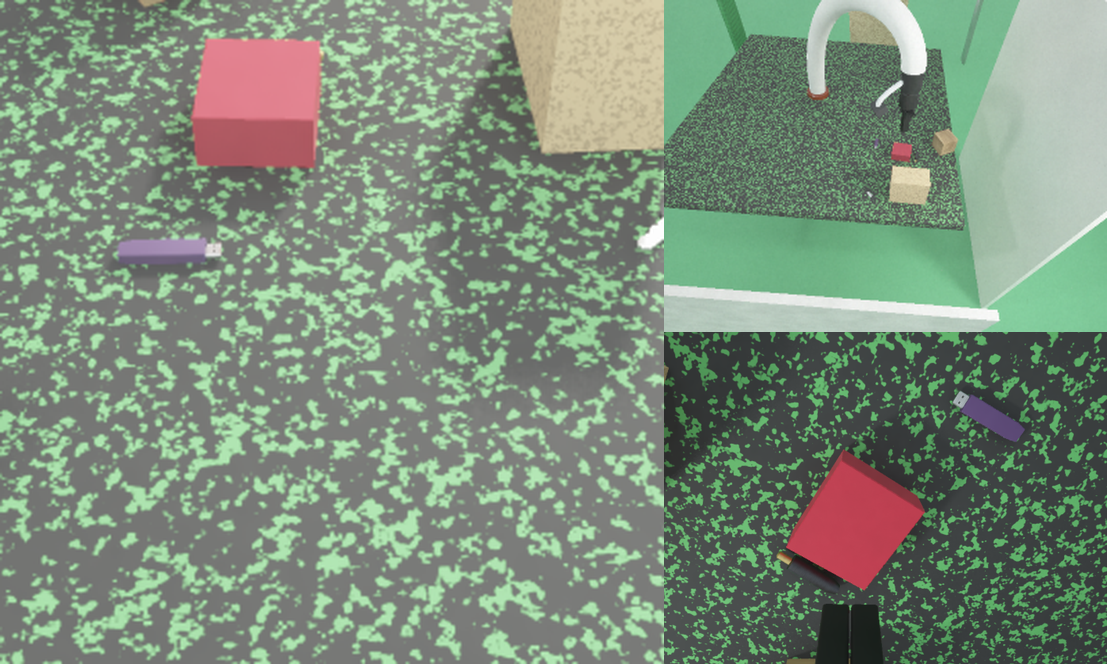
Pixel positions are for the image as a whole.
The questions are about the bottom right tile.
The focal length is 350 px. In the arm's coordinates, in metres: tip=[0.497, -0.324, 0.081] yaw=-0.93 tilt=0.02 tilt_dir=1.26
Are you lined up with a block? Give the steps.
Block: at (855, 521)
Going straight down, the gripper lands at: (852, 525)
Offset right in the picture ~ 0.001 m
Offset up in the picture ~ 0.003 m
Picture right, in the arm's axes = (cos(yaw), sin(yaw)) = (cos(-0.93), sin(-0.93)) = (0.598, -0.802)
Picture up, in the arm's axes = (-sin(yaw), cos(yaw)) = (0.802, 0.598)
Move = offset right * picture right + offset up * picture up = 0.001 * (0.598, -0.802) + 0.003 * (0.802, 0.598) = (0.003, 0.001) m
Target = tip + move = (0.497, -0.324) + (0.003, 0.001) = (0.500, -0.323) m
Length of the move = sqrt(0.003**2 + 0.001**2) = 0.003 m
Lined up (within 0.02 m)? 0.003 < 0.02, so yes
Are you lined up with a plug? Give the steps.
Plug: at (809, 573)
Going straight down, the gripper lands at: (852, 525)
Offset right in the picture ~ -0.030 m
Offset up in the picture ~ -0.045 m
Picture right, in the arm's axes = (cos(yaw), sin(yaw)) = (cos(-0.93), sin(-0.93)) = (0.598, -0.802)
Picture up, in the arm's axes = (-sin(yaw), cos(yaw)) = (0.802, 0.598)
Move = offset right * picture right + offset up * picture up = -0.030 * (0.598, -0.802) + (-0.045) * (0.802, 0.598) = (-0.054, -0.003) m
Target = tip + move = (0.497, -0.324) + (-0.054, -0.003) = (0.443, -0.327) m
Length of the move = sqrt((-0.054)**2 + (-0.003)**2) = 0.054 m
Lined up (within 0.02 m)? 0.054 >= 0.02, so no
